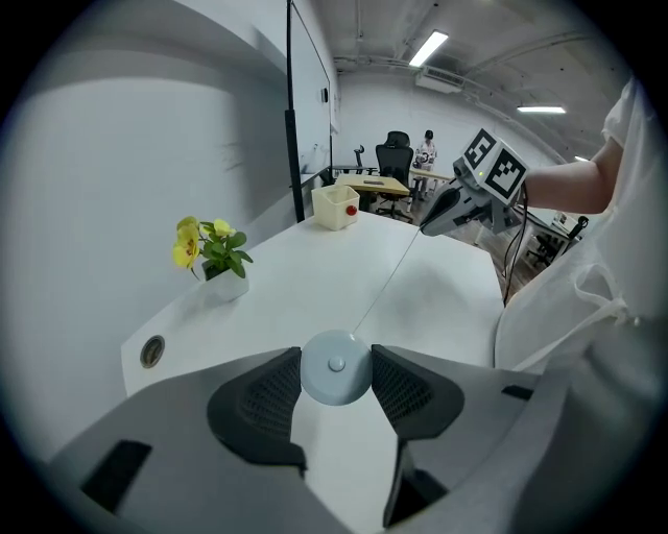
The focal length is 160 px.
3D dist point (x=188, y=308) to point (x=233, y=285): 12.6 cm
depth of point (x=328, y=382): 8.2 cm
pixel of the round pale case: (x=335, y=365)
